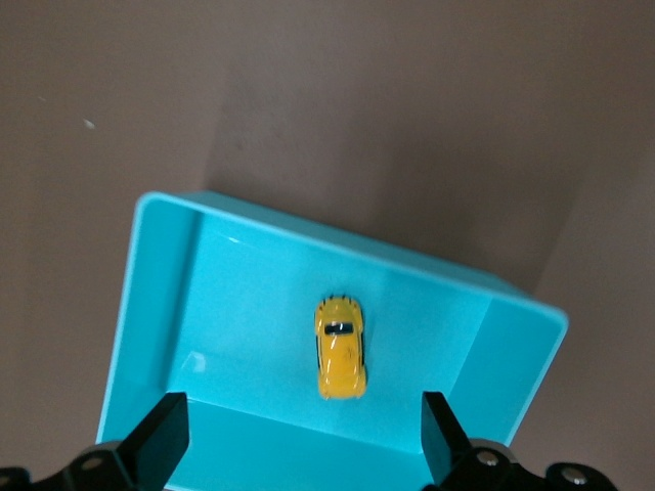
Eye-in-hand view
The depth of the surface at (107,97) is 0.333 m.
The depth of the surface at (411,307) is 0.384 m.
The depth of the surface at (496,45) is 0.326 m.
The depth of the surface at (316,327) is 0.369 m.
The depth of the surface at (112,64) is 0.326 m.
